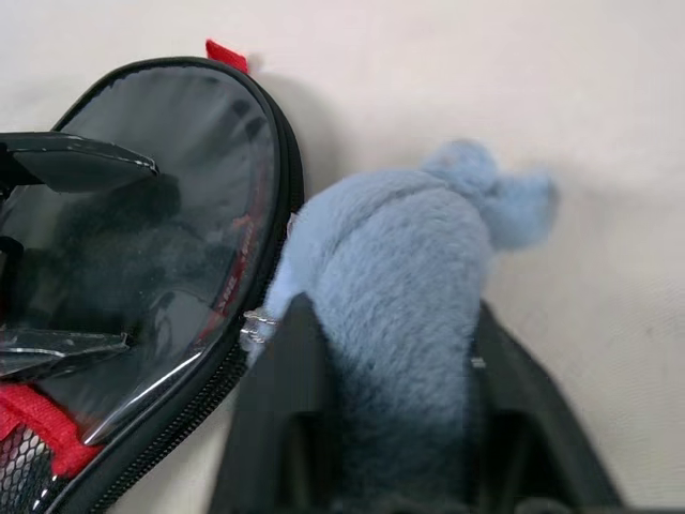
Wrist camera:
In this image, the depth of the plush charm at column 396, row 269 is roughly 7.3 centimetres.
The direct distance between point column 471, row 163 and point column 427, row 131 works out to 8.2 centimetres.
From where the picture was taken, point column 183, row 84 is about 20.3 centimetres away.
How much farther point column 471, row 163 is than point column 424, row 212 from the camera: 2.5 centimetres.
Depth comparison of point column 430, row 451 and point column 272, row 150: the farther is point column 272, row 150.
The camera's distance to point column 215, row 122 comes out to 18.9 centimetres.
